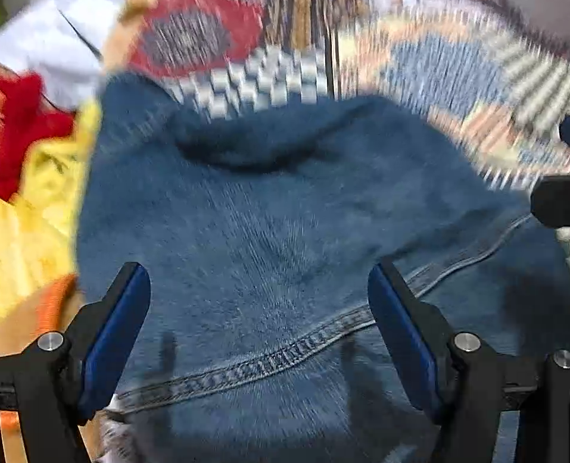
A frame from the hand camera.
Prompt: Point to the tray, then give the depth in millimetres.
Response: No tray in view, so I can't say.

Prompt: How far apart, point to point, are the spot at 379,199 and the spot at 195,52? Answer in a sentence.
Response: The actual distance between the spot at 379,199 and the spot at 195,52 is close to 333mm.

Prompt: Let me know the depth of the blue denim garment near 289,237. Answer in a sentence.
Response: Along the camera's viewing axis, the blue denim garment near 289,237 is 187mm out.

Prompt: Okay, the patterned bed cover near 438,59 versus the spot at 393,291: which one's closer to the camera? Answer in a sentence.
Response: Between the patterned bed cover near 438,59 and the spot at 393,291, the one more in the foreground is the spot at 393,291.

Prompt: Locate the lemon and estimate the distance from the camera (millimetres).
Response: I don't see the lemon anywhere in the frame.

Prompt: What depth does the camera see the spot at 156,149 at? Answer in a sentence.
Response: Along the camera's viewing axis, the spot at 156,149 is 200mm out.

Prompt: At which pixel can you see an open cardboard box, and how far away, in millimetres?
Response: I can't spot any open cardboard box.

